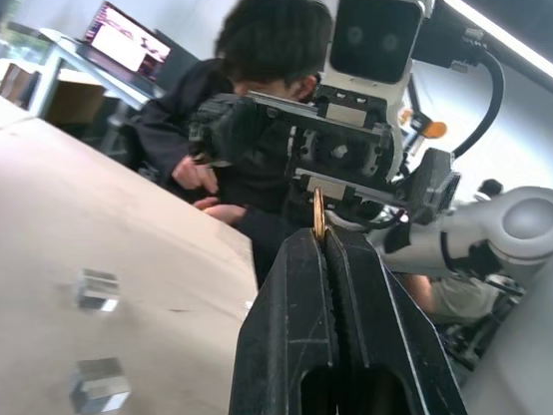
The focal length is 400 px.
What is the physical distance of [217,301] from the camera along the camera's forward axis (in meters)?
0.444

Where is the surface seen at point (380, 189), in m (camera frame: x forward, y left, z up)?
(0.181, -0.048, 0.009)

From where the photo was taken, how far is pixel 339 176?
0.609 feet

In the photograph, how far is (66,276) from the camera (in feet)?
1.082

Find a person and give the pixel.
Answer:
(177, 127)

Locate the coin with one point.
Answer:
(317,214)

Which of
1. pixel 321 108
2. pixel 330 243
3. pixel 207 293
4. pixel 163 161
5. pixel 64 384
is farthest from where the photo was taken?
pixel 163 161

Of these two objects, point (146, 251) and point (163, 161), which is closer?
point (146, 251)

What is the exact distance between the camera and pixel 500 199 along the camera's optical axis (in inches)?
12.52

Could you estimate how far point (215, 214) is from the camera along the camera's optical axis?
0.805m

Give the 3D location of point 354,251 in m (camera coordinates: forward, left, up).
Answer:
(0.076, -0.015, -0.008)

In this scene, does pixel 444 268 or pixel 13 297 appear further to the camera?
pixel 444 268

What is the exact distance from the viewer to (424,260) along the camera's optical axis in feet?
1.192

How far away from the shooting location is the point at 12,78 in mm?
1395

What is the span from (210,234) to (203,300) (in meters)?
0.197

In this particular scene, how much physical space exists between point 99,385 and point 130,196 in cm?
35.2

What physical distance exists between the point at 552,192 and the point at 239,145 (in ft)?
0.808

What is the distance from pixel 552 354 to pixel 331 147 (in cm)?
17.9

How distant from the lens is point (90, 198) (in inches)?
18.84
